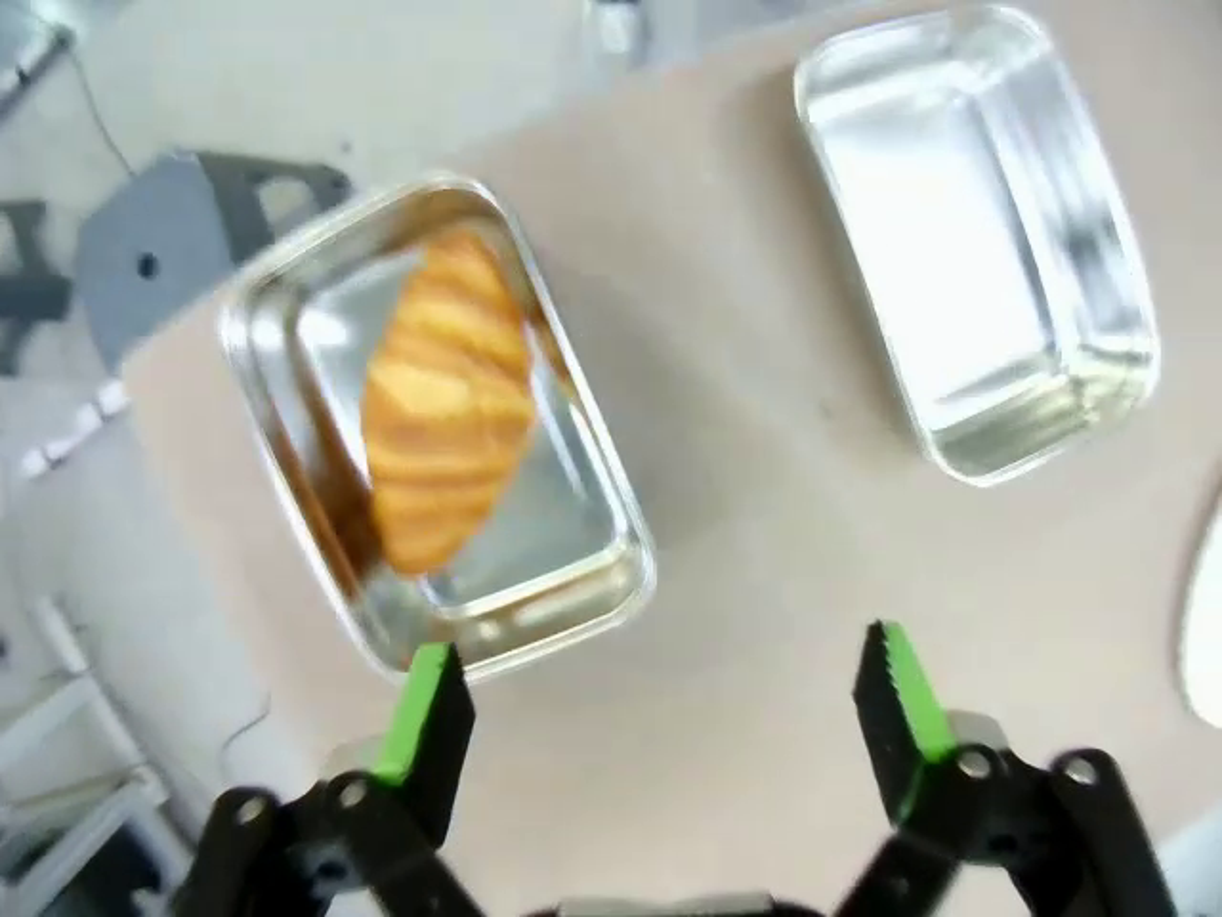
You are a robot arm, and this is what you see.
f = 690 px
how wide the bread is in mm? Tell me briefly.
Edge to edge, the bread spans 69 millimeters.
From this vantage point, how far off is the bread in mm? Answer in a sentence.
Along the camera's viewing axis, the bread is 255 millimeters out.
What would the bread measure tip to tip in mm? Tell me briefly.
End to end, the bread spans about 139 millimeters.
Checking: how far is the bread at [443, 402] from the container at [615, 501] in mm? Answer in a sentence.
The 3D distance between the bread and the container comes to 92 millimeters.
